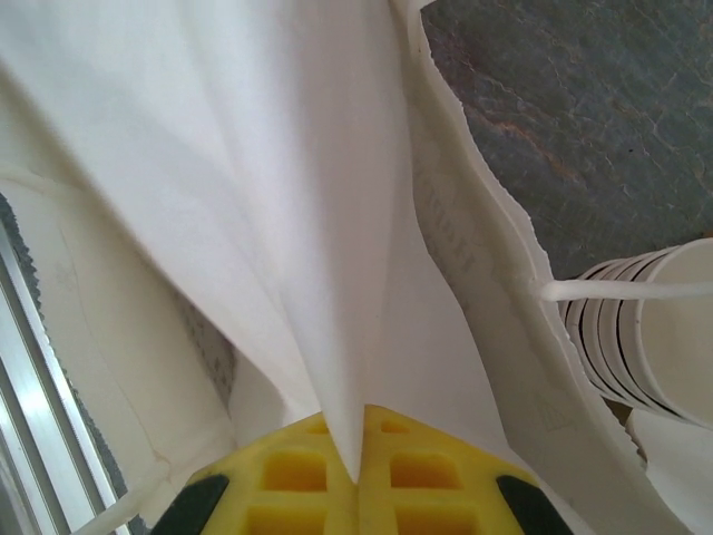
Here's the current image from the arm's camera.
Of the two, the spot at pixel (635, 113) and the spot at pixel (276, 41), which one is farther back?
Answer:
Measured from the camera, the farther of the spot at pixel (635, 113) and the spot at pixel (276, 41) is the spot at pixel (635, 113).
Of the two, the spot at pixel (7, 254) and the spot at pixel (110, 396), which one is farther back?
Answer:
Measured from the camera, the farther of the spot at pixel (7, 254) and the spot at pixel (110, 396) is the spot at pixel (7, 254).
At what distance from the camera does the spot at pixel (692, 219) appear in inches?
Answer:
The range from the camera to the spot at pixel (692, 219) is 15.4 in.
